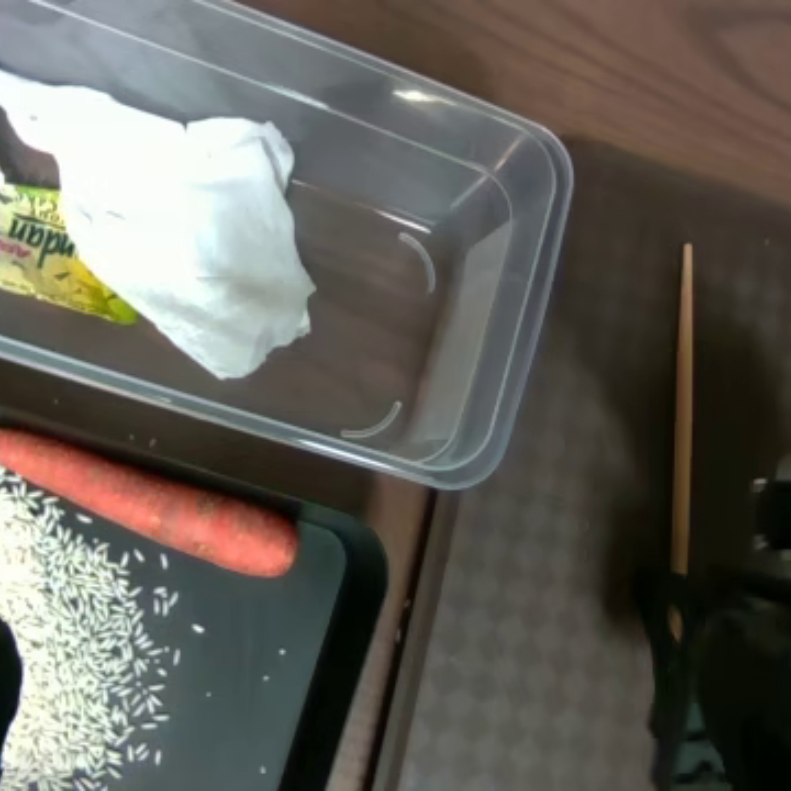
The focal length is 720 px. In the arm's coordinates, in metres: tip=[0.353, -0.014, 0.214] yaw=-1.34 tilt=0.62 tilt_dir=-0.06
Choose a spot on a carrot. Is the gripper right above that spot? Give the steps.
Carrot: at (190, 517)
Going straight down, the gripper lands at: (258, 543)
Gap right in the image ~ -0.028 m
Gap up in the image ~ 0.010 m
Image right, in the arm's axes = (cos(yaw), sin(yaw)) = (cos(-1.34), sin(-1.34)) = (0.229, -0.973)
Image up, in the arm's axes = (-sin(yaw), cos(yaw)) = (0.973, 0.229)
Move = gap right * image right + gap up * image up = -0.028 * (0.229, -0.973) + 0.010 * (0.973, 0.229) = (0.003, 0.030) m
New position = tip + move = (0.353, -0.014) + (0.003, 0.030) = (0.356, 0.016) m
Length of the move = sqrt(0.003**2 + 0.030**2) = 0.030 m
Lined up (within 0.02 m)? 0.030 >= 0.02, so no
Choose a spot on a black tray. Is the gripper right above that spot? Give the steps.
Black tray: at (249, 737)
Going straight down, the gripper lands at: (258, 543)
Gap right in the image ~ 0.000 m
Gap up in the image ~ -0.083 m
Image right, in the arm's axes = (cos(yaw), sin(yaw)) = (cos(-1.34), sin(-1.34)) = (0.229, -0.973)
Image up, in the arm's axes = (-sin(yaw), cos(yaw)) = (0.973, 0.229)
Move = gap right * image right + gap up * image up = 0.000 * (0.229, -0.973) + (-0.083) * (0.973, 0.229) = (-0.081, -0.019) m
New position = tip + move = (0.353, -0.014) + (-0.081, -0.019) = (0.272, -0.033) m
Length of the move = sqrt((-0.081)**2 + (-0.019)**2) = 0.083 m
Lined up (within 0.02 m)? 0.083 >= 0.02, so no
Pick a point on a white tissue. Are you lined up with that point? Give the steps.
White tissue: at (174, 212)
Going straight down, the gripper lands at: (258, 543)
Gap right in the image ~ -0.039 m
Gap up in the image ~ 0.132 m
Image right, in the arm's axes = (cos(yaw), sin(yaw)) = (cos(-1.34), sin(-1.34)) = (0.229, -0.973)
Image up, in the arm's axes = (-sin(yaw), cos(yaw)) = (0.973, 0.229)
Move = gap right * image right + gap up * image up = -0.039 * (0.229, -0.973) + 0.132 * (0.973, 0.229) = (0.120, 0.068) m
New position = tip + move = (0.353, -0.014) + (0.120, 0.068) = (0.473, 0.054) m
Length of the move = sqrt(0.120**2 + 0.068**2) = 0.138 m
Lined up (within 0.02 m)? 0.138 >= 0.02, so no
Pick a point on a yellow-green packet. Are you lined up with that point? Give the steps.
Yellow-green packet: at (14, 253)
Going straight down, the gripper lands at: (258, 543)
Gap right in the image ~ -0.102 m
Gap up in the image ~ 0.115 m
Image right, in the arm's axes = (cos(yaw), sin(yaw)) = (cos(-1.34), sin(-1.34)) = (0.229, -0.973)
Image up, in the arm's axes = (-sin(yaw), cos(yaw)) = (0.973, 0.229)
Move = gap right * image right + gap up * image up = -0.102 * (0.229, -0.973) + 0.115 * (0.973, 0.229) = (0.089, 0.126) m
New position = tip + move = (0.353, -0.014) + (0.089, 0.126) = (0.442, 0.112) m
Length of the move = sqrt(0.089**2 + 0.126**2) = 0.154 m
Lined up (within 0.02 m)? 0.154 >= 0.02, so no
